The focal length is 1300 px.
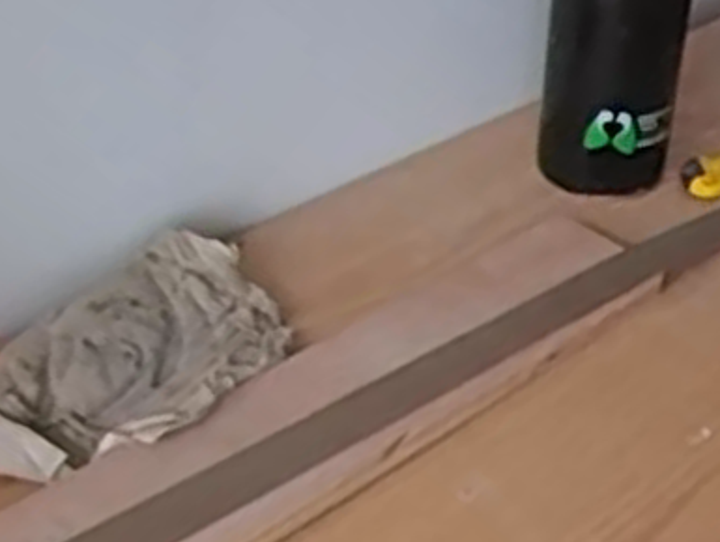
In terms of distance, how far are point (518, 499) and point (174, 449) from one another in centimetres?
16.4

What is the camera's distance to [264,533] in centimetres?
58.6

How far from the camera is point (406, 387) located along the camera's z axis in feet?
2.129

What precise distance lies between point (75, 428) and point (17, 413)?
0.028 meters

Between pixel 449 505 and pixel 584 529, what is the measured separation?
0.064m

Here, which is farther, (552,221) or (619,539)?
(552,221)

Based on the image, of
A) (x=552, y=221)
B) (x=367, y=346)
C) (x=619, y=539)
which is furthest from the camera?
(x=552, y=221)

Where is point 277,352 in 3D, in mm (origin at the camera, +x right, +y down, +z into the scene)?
(-42, 42, 676)

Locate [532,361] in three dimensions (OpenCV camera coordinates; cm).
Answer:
(9.1, 4.8, 68.4)

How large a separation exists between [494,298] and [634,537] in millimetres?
168

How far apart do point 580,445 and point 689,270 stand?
0.167 m

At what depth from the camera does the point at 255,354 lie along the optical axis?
0.663m

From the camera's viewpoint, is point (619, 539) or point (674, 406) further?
point (674, 406)

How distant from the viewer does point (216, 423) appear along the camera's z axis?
24.58 inches

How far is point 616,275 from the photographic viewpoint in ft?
2.402

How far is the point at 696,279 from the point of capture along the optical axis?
0.763m

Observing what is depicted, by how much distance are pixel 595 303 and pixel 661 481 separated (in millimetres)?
117

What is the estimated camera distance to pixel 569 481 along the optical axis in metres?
0.633

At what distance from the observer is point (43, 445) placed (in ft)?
2.035

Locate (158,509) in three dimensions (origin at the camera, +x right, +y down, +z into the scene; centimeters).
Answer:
(-8.8, 10.4, 58.0)

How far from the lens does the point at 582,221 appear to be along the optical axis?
0.812 meters

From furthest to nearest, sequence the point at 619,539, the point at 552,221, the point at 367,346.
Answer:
the point at 552,221 > the point at 367,346 > the point at 619,539

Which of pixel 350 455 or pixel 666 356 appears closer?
pixel 350 455
